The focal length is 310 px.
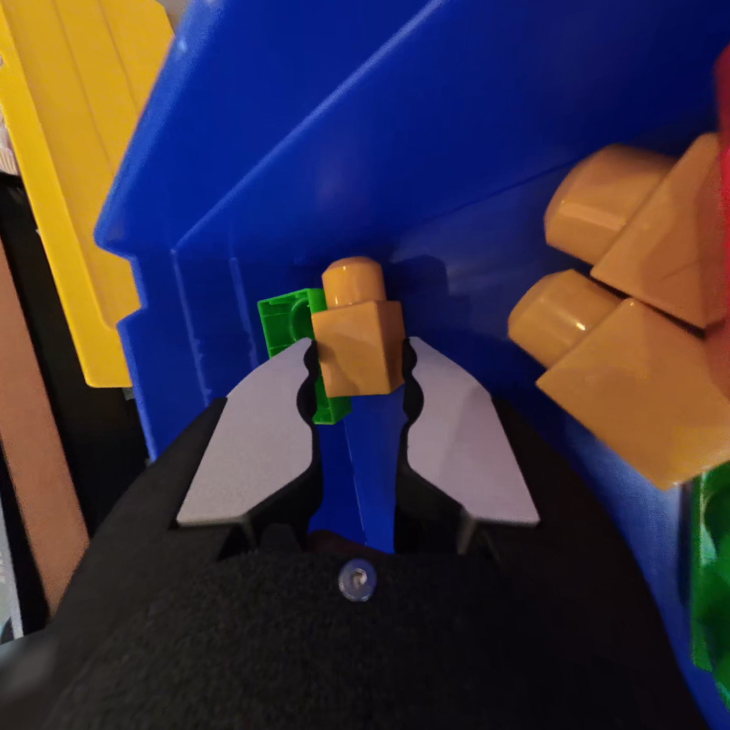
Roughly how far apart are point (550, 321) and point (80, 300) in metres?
0.288

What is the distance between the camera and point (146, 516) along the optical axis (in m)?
0.062

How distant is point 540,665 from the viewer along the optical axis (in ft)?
0.135

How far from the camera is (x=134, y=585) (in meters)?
0.052

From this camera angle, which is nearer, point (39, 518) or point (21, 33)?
point (21, 33)

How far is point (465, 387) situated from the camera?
97 millimetres

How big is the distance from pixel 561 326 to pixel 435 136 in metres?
0.061

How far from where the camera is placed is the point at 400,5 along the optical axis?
49 millimetres

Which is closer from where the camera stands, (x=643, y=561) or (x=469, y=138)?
(x=469, y=138)

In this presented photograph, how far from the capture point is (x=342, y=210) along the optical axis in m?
0.116

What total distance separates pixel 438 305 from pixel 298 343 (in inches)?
2.58

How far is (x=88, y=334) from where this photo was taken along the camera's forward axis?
21.6 centimetres

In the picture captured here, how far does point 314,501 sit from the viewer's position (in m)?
0.076

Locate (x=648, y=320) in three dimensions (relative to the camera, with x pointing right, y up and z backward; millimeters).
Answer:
(66, 11, -72)

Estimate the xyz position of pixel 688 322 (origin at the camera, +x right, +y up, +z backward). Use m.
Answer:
(0.072, 0.010, -0.069)

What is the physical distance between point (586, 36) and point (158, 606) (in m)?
0.120

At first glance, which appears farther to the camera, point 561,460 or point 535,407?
point 535,407

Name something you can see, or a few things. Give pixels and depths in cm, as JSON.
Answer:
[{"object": "tan one-stud block", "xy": [355, 350], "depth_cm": 12.9}]
